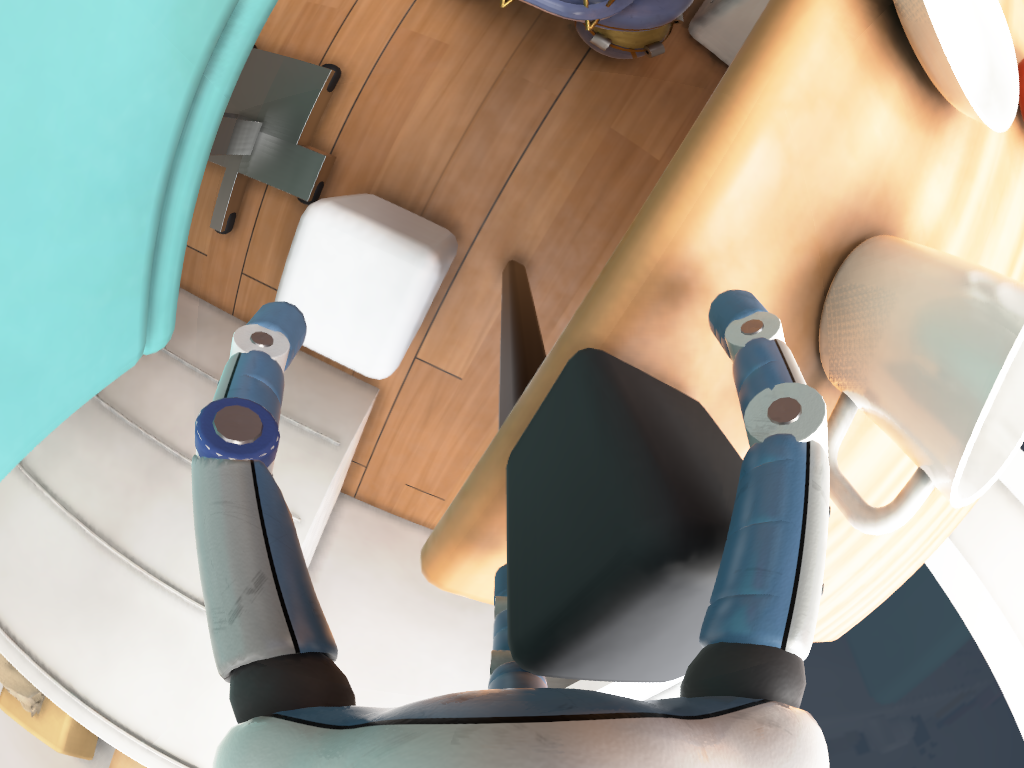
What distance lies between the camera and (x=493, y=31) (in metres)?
0.618

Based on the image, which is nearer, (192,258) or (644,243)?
(644,243)

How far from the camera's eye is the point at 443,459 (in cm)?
112.5

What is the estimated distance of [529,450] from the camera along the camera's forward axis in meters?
0.137

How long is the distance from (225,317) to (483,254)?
0.707 metres

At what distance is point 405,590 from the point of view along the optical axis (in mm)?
1020

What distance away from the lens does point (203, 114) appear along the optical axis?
0.895ft

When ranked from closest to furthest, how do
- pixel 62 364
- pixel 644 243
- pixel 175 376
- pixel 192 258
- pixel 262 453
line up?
pixel 262 453
pixel 644 243
pixel 62 364
pixel 175 376
pixel 192 258

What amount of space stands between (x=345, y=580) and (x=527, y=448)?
3.473 ft

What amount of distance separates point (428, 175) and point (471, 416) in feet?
1.993

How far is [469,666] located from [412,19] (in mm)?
1579

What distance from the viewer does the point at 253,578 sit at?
4.5 cm

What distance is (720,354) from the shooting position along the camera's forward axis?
0.147 metres

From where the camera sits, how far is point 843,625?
1.065ft

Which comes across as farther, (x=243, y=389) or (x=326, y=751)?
(x=243, y=389)

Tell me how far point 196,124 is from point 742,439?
55.0 cm

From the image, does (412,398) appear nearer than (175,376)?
No

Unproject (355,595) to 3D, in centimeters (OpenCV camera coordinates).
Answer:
(-41.9, 56.7, 92.4)

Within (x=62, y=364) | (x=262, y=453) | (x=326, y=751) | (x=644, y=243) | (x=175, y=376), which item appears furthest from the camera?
(x=175, y=376)

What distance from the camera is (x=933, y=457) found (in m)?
0.078

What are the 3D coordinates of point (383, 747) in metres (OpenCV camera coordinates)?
(-0.010, 0.029, 0.022)

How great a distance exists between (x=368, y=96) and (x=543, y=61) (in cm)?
38.0

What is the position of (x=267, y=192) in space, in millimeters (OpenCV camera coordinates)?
(-580, -454, 760)
